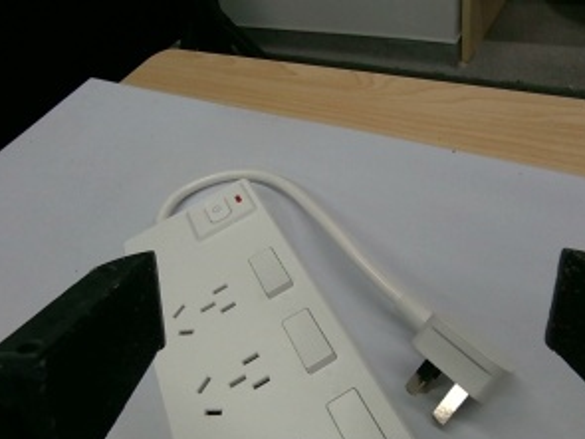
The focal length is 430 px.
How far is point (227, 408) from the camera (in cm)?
18.0
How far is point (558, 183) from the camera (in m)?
0.241
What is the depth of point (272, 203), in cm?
28.5
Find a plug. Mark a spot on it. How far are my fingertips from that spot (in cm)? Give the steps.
Where the fingertips would meet: at (350, 263), depth: about 11.2 cm
Plug: at (461, 358), depth: about 16.1 cm
Forward = object depth - fingertip depth = 16.1 - 11.2 = 4.9 cm
Right of the fingertips: about 4.5 cm
Down from the fingertips: about 3.9 cm
Total distance = sqrt(forward^2 + right^2 + down^2) = sqrt(4.9^2 + 4.5^2 + 3.9^2) = 7.7 cm
